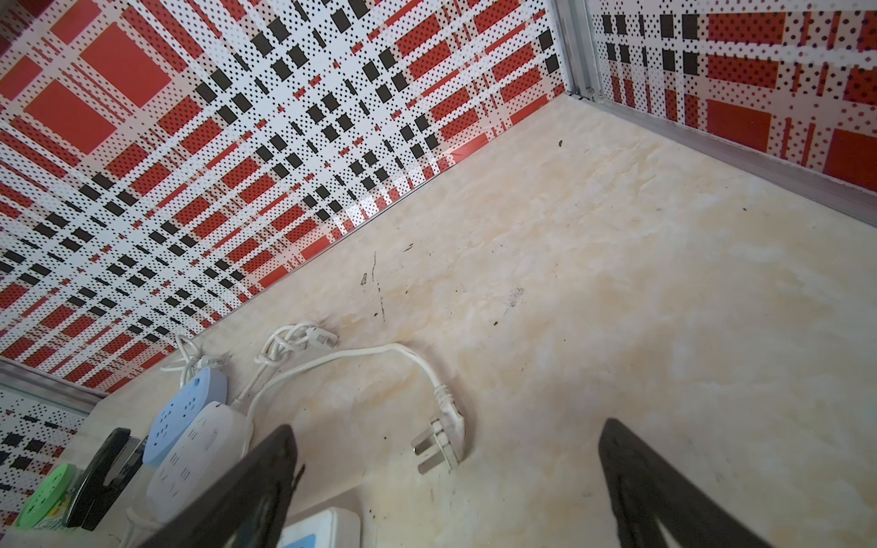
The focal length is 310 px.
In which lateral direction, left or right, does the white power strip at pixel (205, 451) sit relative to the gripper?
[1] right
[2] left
2
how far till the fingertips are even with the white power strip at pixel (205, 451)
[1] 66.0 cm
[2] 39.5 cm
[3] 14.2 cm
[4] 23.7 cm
3
